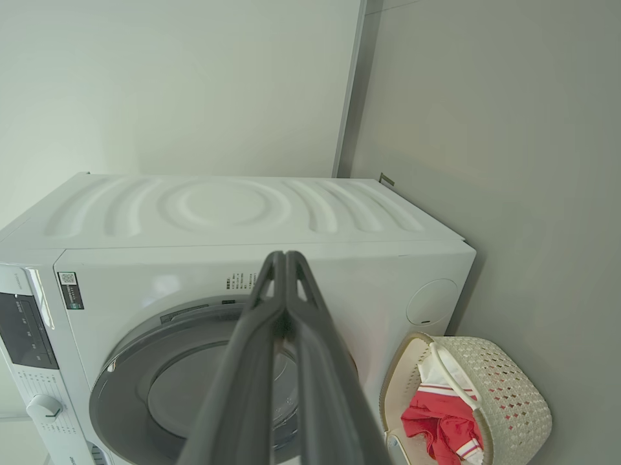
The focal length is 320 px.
Is the spot at pixel <286, 180> farther from the camera than the spot at pixel <54, 324>, or is it the other way around?
=> spot at pixel <286, 180>
Can you tell how far the spot at pixel <118, 102> is from the camera, in inches? Number only.
=> 32.2
Is the gap between the camera and the spot at pixel <160, 162> smaller than 47 in?
=> yes
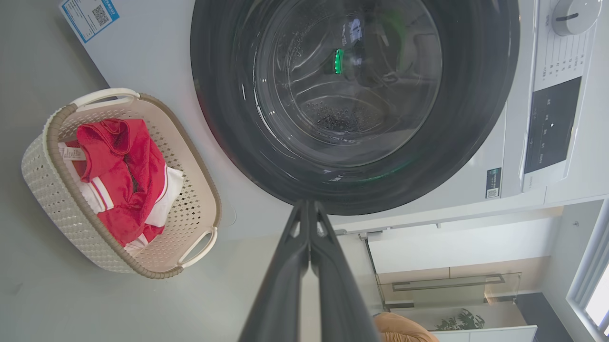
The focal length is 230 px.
Is the spot at pixel <185, 211> farther from the camera than the spot at pixel <501, 137>, or is it the other way around?
=> spot at pixel <185, 211>
Can you tell how far the spot at pixel <521, 261> is from the camera, in inches? Number only.
=> 104.9
Is the gap between the camera and the spot at pixel <446, 272> smaller than 50 in?
=> no
